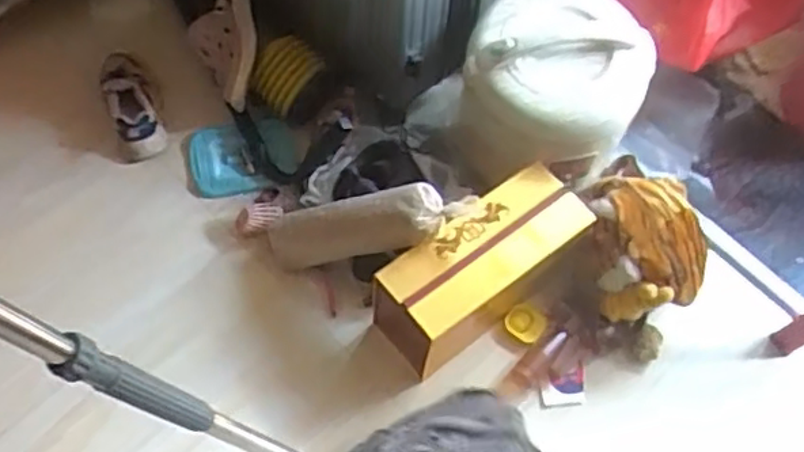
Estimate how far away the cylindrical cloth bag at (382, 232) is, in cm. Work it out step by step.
Opposite edges: (268, 247), (473, 201)
Physical span ~ 30.4 cm
Apparent span = sqrt((473 - 268)**2 + (247 - 201)**2) = 210 px
Focal length ~ 790 px
Depth = focal length * physical span / apparent span = 790 * 30.4 / 210 = 114.4 cm
